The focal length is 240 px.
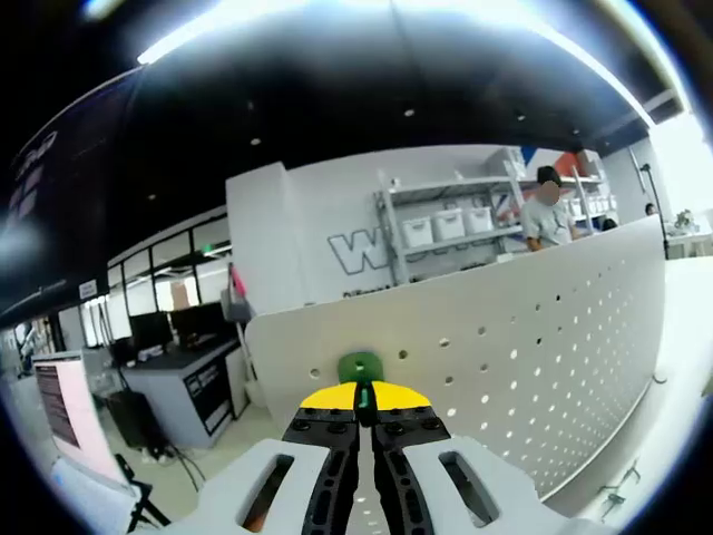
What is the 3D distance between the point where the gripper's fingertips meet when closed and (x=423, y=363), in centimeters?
3.9

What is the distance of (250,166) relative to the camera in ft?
7.63

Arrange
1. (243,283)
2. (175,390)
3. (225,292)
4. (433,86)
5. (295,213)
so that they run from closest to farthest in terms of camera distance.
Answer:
(175,390) < (433,86) < (225,292) < (243,283) < (295,213)

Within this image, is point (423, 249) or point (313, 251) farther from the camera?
point (313, 251)

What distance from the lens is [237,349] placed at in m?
2.01

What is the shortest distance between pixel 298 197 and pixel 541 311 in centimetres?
275.1

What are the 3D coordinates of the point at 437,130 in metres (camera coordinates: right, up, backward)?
(0.905, 1.666, -2.342)

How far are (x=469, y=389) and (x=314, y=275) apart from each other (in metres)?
2.52

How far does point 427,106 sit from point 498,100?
2.932 ft

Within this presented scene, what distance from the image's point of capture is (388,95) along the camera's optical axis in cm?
174.5

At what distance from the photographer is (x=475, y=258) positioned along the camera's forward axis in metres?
2.58

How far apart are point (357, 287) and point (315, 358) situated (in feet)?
8.13

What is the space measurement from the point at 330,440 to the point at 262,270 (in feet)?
8.28

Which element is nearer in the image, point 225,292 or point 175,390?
point 175,390

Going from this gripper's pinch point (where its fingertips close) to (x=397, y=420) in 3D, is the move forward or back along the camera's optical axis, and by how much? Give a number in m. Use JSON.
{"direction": "back", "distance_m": 0.056}

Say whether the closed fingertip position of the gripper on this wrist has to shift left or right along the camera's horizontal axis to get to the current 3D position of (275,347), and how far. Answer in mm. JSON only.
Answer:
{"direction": "left", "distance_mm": 45}

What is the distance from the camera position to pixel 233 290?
2145 millimetres

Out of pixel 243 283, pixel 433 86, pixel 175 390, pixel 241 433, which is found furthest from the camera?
pixel 243 283

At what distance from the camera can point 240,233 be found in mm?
2365

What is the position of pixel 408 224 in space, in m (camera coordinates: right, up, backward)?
(0.408, 0.406, -1.983)

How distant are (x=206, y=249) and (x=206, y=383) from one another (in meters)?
2.25

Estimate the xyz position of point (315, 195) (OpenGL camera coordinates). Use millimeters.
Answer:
(-518, 878, -2599)

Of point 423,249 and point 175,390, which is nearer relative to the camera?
point 175,390

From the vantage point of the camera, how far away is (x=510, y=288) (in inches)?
5.11

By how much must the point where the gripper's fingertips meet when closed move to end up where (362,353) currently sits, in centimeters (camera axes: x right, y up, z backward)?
(0.4, 0.6, 0.2)

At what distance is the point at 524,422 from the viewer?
0.425ft

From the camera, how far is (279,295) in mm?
2365
